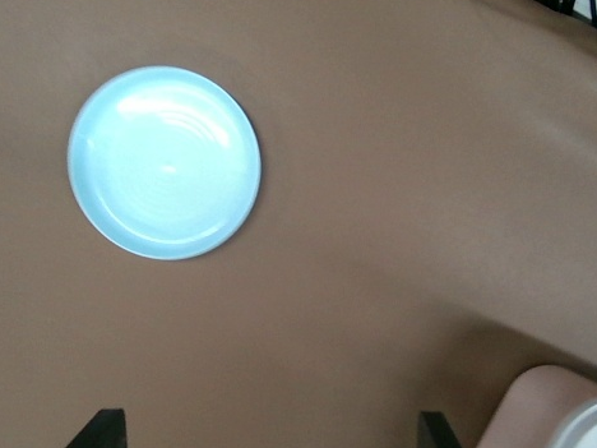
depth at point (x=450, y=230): 51.7cm.
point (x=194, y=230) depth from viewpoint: 50.4cm.
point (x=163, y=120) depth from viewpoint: 49.4cm.
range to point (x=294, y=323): 52.2cm.
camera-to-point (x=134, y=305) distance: 51.5cm.
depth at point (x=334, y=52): 49.9cm.
